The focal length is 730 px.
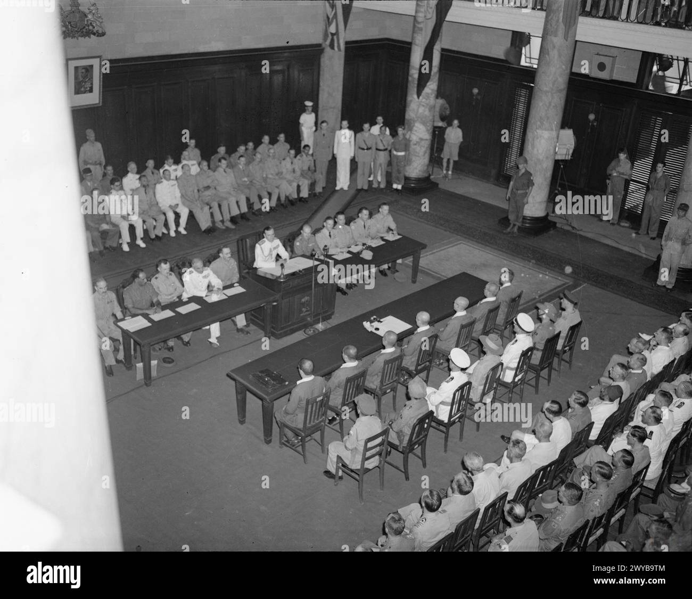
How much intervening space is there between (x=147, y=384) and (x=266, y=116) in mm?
9163

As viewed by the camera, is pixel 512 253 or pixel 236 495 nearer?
pixel 236 495

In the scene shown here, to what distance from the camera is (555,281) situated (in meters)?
13.0

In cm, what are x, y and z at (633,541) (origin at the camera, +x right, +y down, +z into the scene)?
(251, 211, 641)

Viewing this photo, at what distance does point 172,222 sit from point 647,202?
29.9 ft

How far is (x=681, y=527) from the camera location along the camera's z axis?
20.4ft

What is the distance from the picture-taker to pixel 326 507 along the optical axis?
7539 millimetres

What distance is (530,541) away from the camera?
6.08 meters

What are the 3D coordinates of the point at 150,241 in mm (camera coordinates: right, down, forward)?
(-3548, -1055, 13359)

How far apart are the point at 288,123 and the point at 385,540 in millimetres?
12852

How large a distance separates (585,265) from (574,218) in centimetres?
259

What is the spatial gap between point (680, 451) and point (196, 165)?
996cm

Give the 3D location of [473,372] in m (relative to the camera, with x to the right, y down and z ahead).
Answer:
(1.51, 0.87, 8.72)

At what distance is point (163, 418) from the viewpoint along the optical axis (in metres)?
8.70

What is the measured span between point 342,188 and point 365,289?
4988 millimetres

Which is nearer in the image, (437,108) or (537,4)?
(537,4)

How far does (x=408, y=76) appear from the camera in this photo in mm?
18344

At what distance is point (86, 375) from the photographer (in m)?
1.25

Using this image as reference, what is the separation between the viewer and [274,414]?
838cm

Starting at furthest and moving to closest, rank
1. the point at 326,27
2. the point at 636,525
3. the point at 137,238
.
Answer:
the point at 326,27
the point at 137,238
the point at 636,525

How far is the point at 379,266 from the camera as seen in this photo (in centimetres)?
1168
